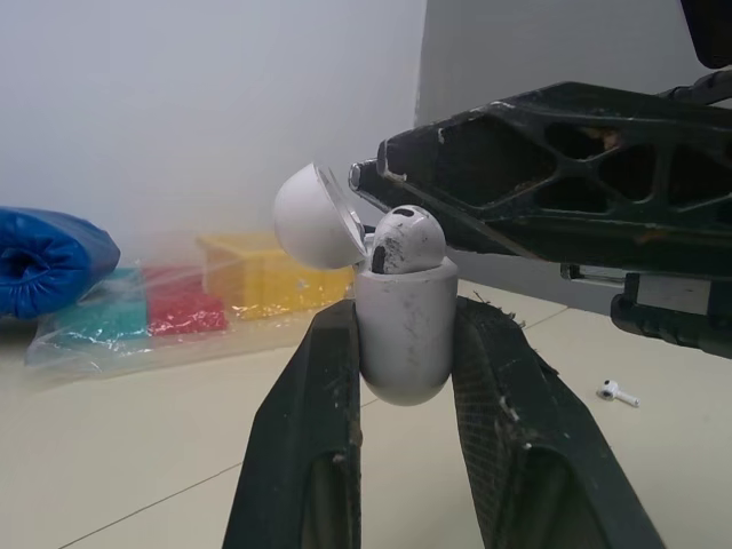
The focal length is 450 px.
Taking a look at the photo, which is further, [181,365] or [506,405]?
[181,365]

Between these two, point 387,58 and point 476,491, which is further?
point 387,58

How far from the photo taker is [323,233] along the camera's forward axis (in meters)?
0.080

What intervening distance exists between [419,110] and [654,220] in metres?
0.843

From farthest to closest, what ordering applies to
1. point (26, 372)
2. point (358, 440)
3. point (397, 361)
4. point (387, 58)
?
point (387, 58) > point (26, 372) > point (397, 361) > point (358, 440)

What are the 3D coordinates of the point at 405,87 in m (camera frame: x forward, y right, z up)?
(0.871, 0.074, 0.369)

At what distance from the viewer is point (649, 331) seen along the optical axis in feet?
0.321

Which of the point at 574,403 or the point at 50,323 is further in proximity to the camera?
the point at 50,323

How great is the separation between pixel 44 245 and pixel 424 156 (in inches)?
16.03

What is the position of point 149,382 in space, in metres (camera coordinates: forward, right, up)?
(0.316, -0.156, -0.076)

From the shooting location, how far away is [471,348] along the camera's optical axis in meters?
0.075

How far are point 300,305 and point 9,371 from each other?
0.252m

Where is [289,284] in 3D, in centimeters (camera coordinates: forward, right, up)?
(50.0, -8.7, -0.9)

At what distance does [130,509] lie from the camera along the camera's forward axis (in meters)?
0.199

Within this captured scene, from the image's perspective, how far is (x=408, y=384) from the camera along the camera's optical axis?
8.2cm

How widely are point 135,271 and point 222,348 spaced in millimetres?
181

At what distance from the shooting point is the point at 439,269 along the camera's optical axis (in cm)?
8.0

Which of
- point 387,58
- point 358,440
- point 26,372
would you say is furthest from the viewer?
point 387,58

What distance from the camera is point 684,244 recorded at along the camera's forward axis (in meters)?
0.069

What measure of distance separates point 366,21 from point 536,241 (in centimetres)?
83.3

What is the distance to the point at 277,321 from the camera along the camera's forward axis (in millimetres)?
449

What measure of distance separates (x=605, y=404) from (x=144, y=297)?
41.6 centimetres

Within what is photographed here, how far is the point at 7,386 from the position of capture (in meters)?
0.292
